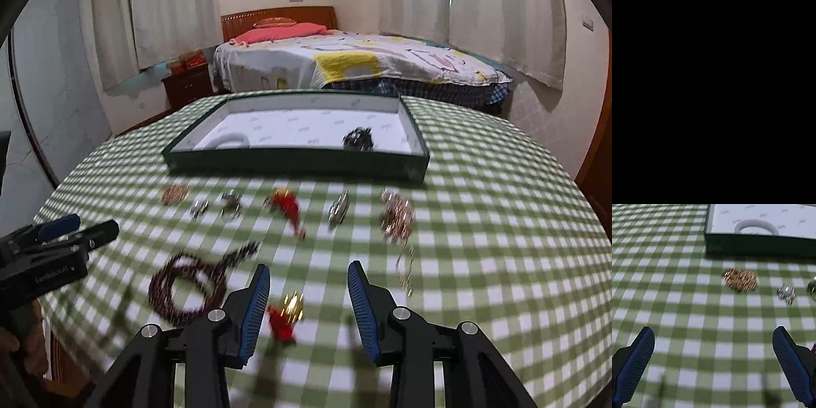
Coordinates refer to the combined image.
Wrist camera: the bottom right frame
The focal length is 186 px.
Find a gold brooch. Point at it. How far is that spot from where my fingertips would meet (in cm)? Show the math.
Where the fingertips would meet: pixel (713, 330), depth: about 13.1 cm
Gold brooch: pixel (740, 280), depth: about 21.3 cm
Forward = object depth - fingertip depth = 21.3 - 13.1 = 8.2 cm
Right of the fingertips: about 3.1 cm
Down from the fingertips: about -3.6 cm
Straight-line distance = sqrt(forward^2 + right^2 + down^2) = sqrt(8.2^2 + 3.1^2 + (-3.6)^2) = 9.5 cm
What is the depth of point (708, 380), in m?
0.139
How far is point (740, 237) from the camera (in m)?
0.222
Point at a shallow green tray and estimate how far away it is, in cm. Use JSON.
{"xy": [798, 246], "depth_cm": 22.4}
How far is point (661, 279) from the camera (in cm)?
22.1
